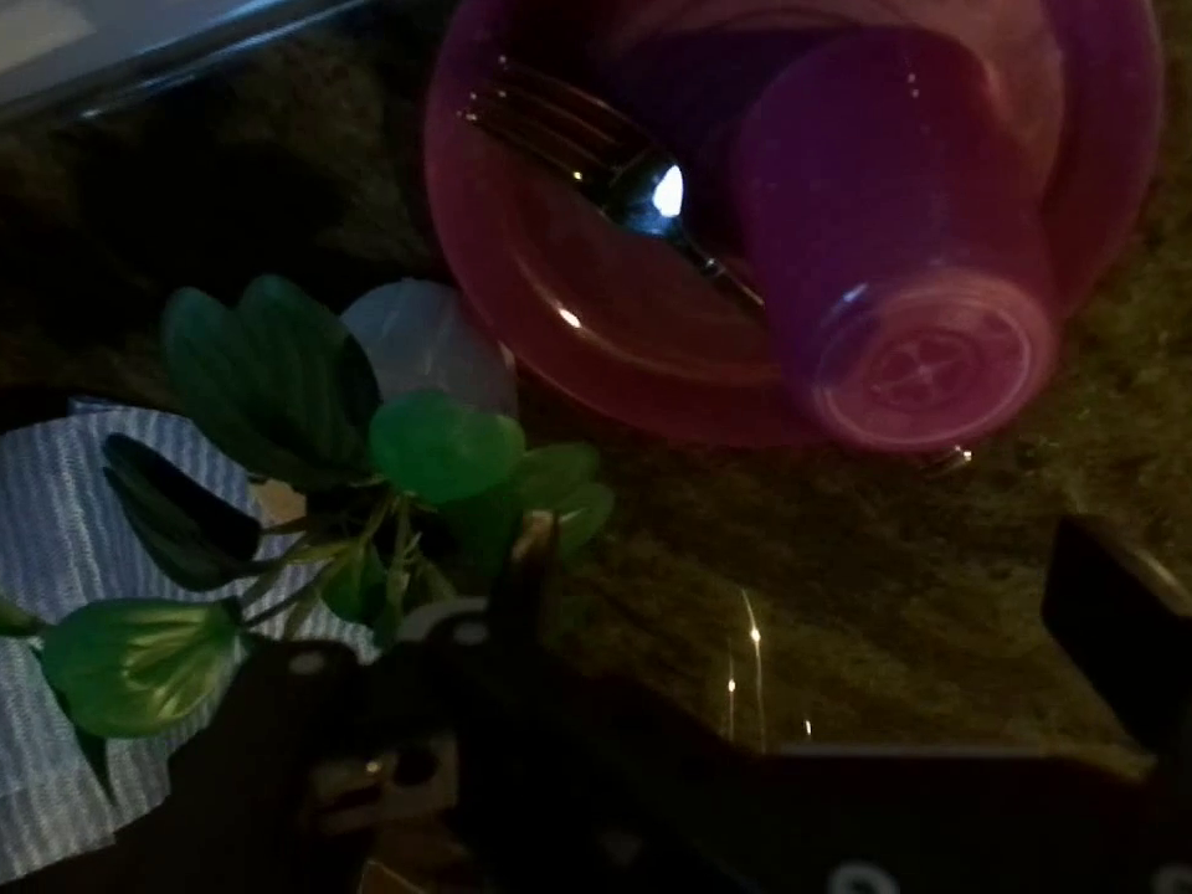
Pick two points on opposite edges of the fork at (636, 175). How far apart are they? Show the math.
True size ≈ 2.4 cm
Edges: (607, 217), (658, 144)
Apparent size = √((658 - 607)² + (217 - 144)²) = 89 px
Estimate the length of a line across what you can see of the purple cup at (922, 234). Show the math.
True size ≈ 6.1 cm
Edges: (757, 281), (1036, 203)
Apparent size = √((1036 - 757)² + (281 - 203)²) = 290 px
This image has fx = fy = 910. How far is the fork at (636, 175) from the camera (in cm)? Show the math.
Depth = focal length · true size / apparent size = 910 · 2.4 / 89 = 24.5 cm
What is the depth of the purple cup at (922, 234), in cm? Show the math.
Depth = focal length · true size / apparent size = 910 · 6.1 / 290 = 19.1 cm
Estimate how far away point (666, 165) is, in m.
0.243
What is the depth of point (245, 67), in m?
0.242
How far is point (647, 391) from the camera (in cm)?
30.0
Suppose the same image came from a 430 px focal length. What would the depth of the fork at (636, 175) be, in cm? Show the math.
Depth = focal length · true size / apparent size = 430 · 2.4 / 89 = 11.6 cm
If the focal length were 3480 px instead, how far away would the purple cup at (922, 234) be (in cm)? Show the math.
Depth = focal length · true size / apparent size = 3480 · 6.1 / 290 = 73.2 cm
